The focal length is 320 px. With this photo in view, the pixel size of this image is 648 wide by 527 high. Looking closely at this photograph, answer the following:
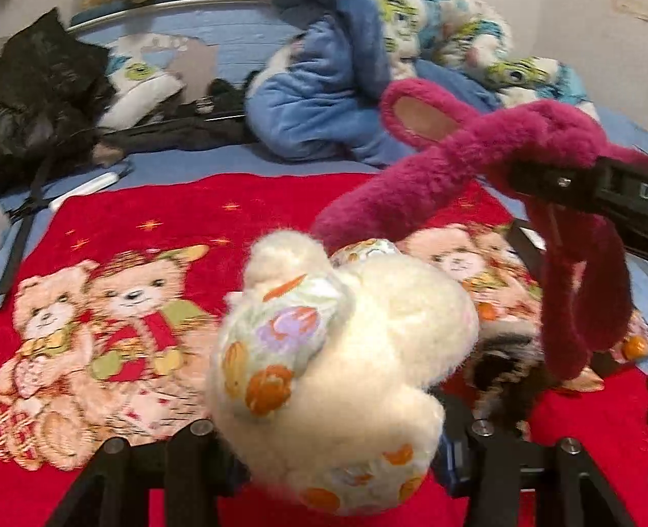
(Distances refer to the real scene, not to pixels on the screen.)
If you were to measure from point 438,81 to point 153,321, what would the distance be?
0.861 meters

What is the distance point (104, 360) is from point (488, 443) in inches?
12.31

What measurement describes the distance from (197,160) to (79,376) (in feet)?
1.922

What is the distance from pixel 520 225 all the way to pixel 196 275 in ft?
1.714

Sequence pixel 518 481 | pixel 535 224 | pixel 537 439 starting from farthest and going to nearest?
pixel 537 439 → pixel 535 224 → pixel 518 481

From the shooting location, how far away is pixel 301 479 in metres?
0.065

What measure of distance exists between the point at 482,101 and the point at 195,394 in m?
0.961

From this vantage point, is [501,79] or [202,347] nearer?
[202,347]

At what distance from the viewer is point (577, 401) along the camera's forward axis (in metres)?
0.245

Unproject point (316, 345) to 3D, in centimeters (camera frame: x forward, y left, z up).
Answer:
(6.7, 0.2, -1.8)

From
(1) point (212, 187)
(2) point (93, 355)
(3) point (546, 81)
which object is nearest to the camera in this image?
(2) point (93, 355)

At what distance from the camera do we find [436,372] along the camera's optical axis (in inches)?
3.01

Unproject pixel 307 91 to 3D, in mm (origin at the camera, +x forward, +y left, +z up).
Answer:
(643, 42, 396)

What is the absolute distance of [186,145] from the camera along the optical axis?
73.1 cm

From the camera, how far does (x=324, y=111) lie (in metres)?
0.658

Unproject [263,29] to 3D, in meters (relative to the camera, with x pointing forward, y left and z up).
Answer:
(0.854, 0.221, 0.820)

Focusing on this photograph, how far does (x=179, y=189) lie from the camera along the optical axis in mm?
502

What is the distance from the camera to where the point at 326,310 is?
0.230 feet

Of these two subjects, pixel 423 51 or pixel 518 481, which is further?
pixel 423 51

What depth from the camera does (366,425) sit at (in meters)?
0.062

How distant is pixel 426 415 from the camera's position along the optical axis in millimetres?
64

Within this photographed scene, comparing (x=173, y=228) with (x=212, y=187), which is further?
(x=212, y=187)

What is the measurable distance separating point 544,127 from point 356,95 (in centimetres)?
67.9
